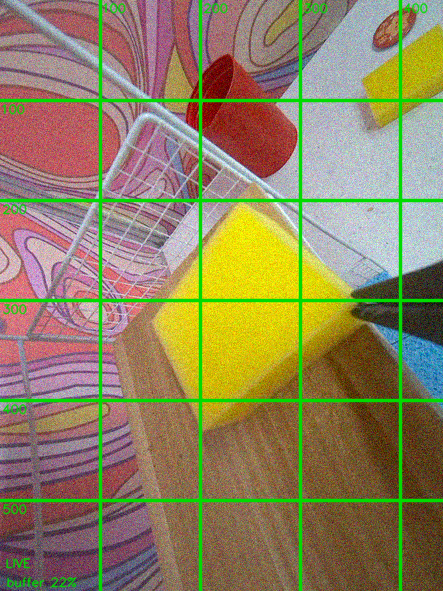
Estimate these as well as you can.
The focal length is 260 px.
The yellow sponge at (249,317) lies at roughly 11.2cm from the camera.
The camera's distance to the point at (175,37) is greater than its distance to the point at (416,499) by 36.6cm.
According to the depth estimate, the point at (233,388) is 11.2cm from the camera.
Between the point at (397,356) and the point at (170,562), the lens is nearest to the point at (397,356).
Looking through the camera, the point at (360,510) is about 10.0cm away.
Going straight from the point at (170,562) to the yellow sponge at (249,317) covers 17.7cm.
